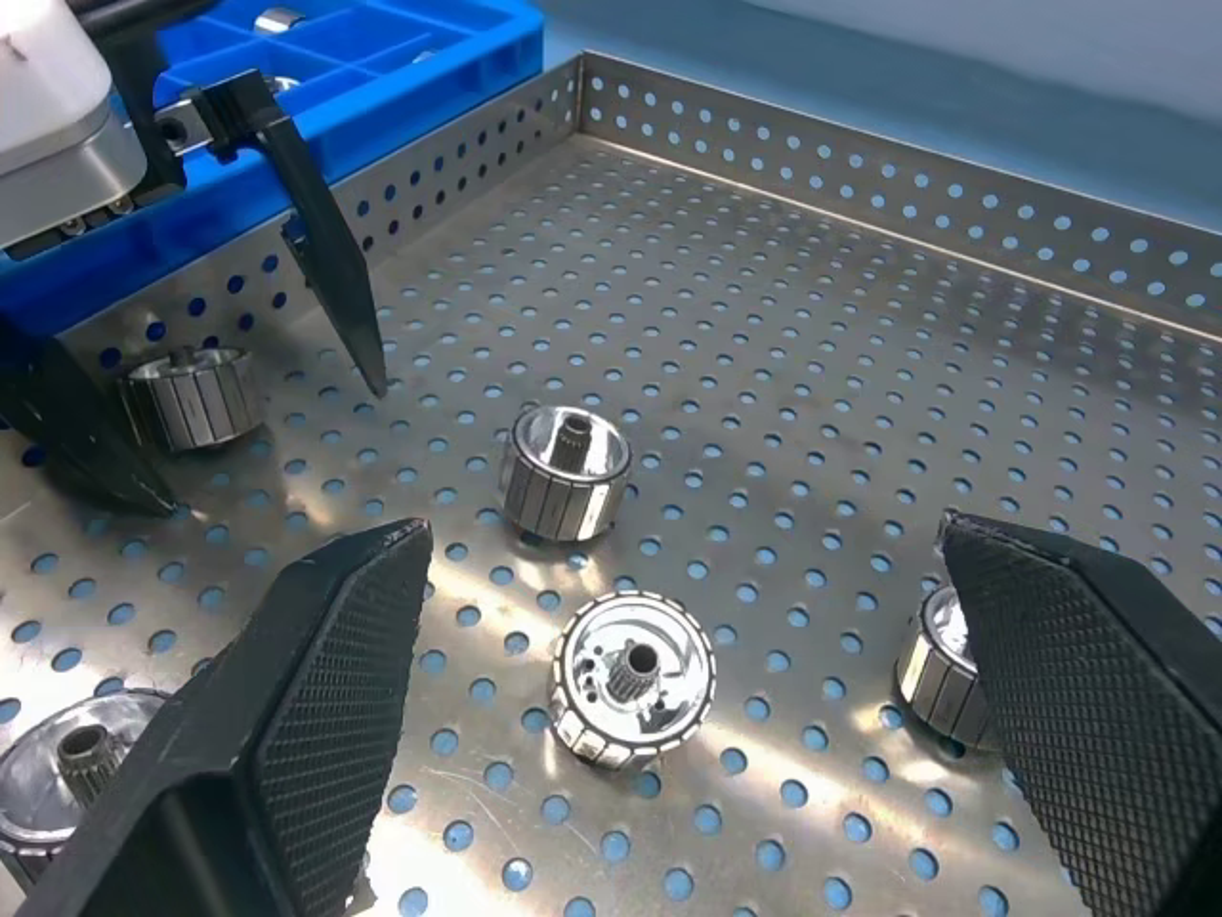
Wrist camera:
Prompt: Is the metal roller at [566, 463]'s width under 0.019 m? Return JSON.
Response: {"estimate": false}

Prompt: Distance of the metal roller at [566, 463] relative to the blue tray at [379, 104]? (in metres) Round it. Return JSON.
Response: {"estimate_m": 0.18}

